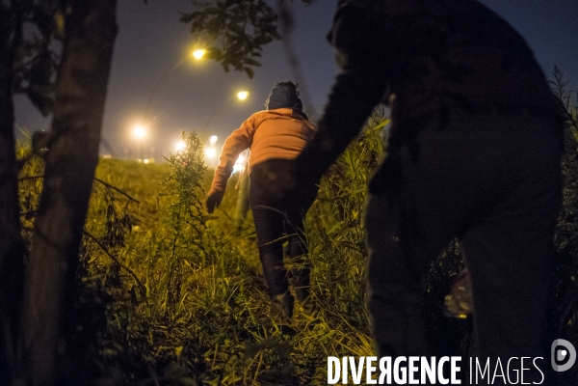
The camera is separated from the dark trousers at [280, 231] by 450 centimetres.
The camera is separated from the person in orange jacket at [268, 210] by 448 centimetres.
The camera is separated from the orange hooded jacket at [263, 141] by 455 centimetres.
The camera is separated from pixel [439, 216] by 268 centimetres.
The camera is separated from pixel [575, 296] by 353 centimetres.
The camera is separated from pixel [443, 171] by 264 centimetres.
